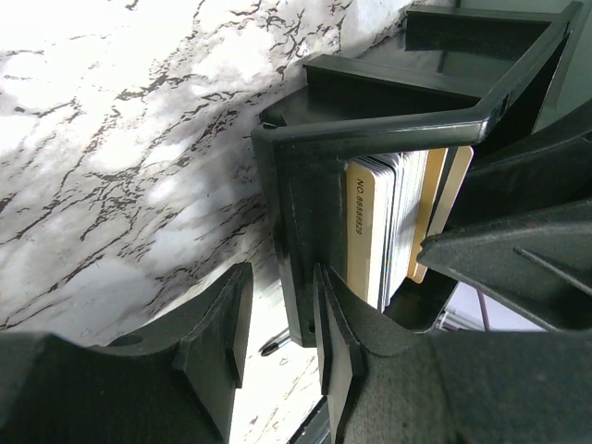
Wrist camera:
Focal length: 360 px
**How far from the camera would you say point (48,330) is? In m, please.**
~0.106 m

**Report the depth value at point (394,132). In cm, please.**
~10.4 cm

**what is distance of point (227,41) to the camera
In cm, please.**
~11.7 cm

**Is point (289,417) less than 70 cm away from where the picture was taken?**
Yes

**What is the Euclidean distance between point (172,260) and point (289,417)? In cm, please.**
~22.8 cm

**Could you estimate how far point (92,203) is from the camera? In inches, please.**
~4.0 in

